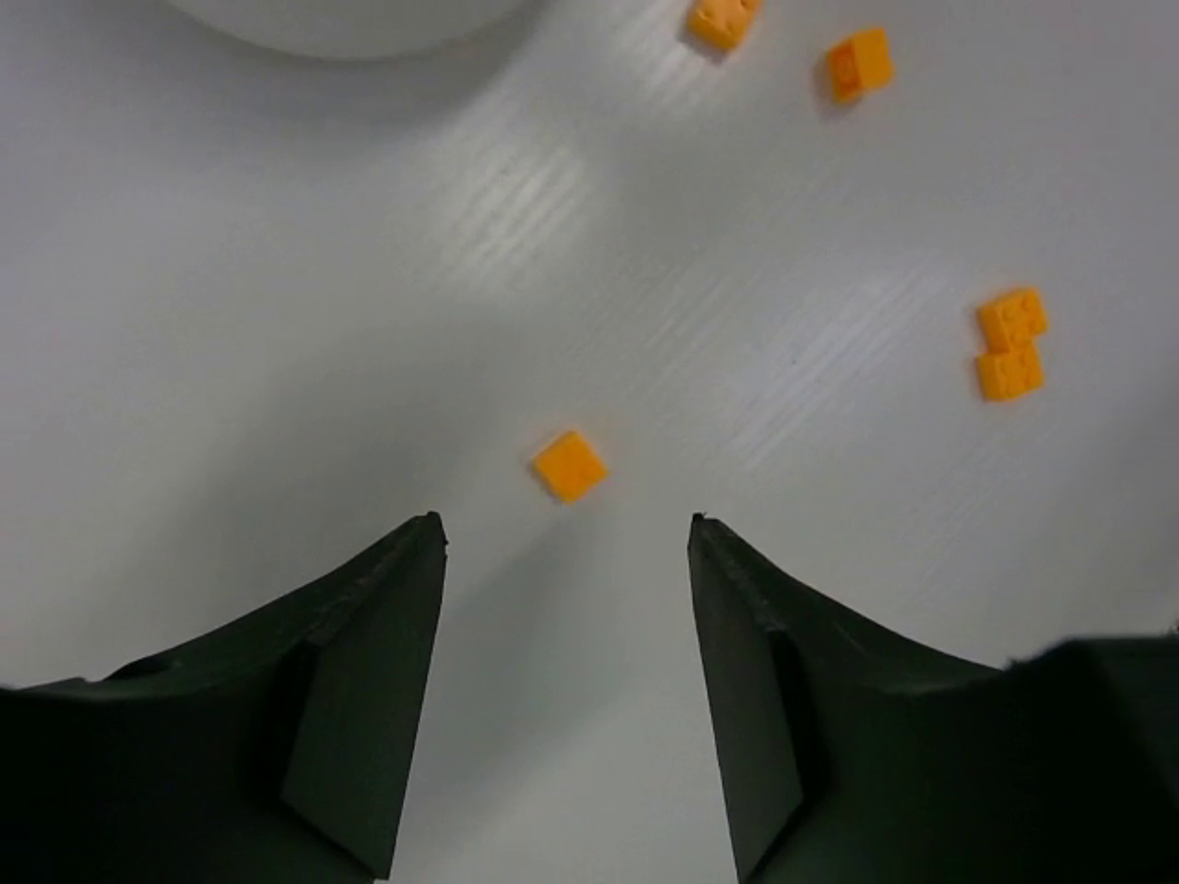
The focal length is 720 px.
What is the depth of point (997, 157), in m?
0.232
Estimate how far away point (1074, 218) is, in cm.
24.1
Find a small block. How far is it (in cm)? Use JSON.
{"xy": [571, 468], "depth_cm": 21.4}
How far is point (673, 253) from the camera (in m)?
0.216
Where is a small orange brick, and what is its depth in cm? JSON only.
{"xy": [1008, 376], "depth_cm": 23.9}
